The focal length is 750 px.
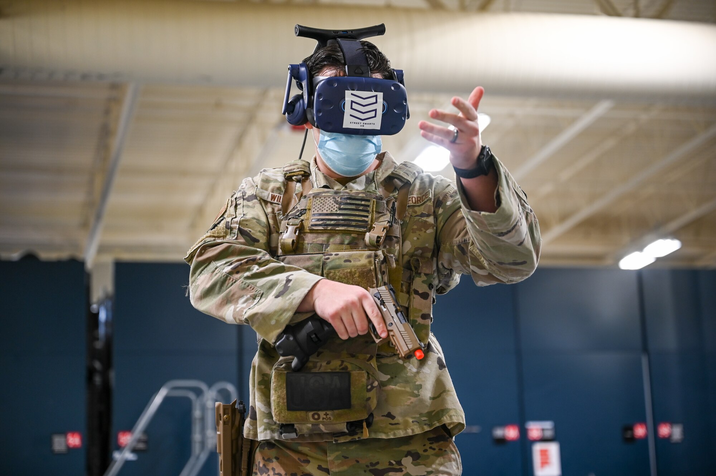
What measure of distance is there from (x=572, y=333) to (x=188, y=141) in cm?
615

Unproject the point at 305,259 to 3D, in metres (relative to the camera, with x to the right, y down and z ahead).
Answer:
(-0.10, 0.04, 1.42)

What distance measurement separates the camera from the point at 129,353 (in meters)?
6.23

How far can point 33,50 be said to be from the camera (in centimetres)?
444

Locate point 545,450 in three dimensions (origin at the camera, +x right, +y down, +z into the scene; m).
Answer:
(1.67, 1.90, 6.69)

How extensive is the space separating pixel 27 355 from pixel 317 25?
140 inches

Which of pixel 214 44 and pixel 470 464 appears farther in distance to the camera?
pixel 470 464

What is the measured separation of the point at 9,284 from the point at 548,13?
471cm

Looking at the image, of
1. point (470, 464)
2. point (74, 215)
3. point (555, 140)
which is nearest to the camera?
point (470, 464)

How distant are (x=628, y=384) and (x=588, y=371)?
0.43 m

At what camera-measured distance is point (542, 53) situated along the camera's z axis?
5004mm

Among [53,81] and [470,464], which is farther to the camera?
[53,81]

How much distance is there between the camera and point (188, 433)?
6.26 meters

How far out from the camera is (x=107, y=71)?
4.57 metres

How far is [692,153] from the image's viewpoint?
1225cm

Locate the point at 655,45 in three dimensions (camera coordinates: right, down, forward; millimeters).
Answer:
(2057, -1331, 5184)

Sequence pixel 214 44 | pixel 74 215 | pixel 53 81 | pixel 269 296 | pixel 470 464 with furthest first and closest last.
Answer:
pixel 74 215 → pixel 53 81 → pixel 470 464 → pixel 214 44 → pixel 269 296

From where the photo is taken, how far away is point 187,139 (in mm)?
10594

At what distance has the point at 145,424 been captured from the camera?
6.14 meters

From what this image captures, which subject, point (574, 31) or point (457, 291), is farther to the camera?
point (457, 291)

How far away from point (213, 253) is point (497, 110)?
9.00 meters

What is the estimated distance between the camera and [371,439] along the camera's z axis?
4.50ft

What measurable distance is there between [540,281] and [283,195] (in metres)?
5.87
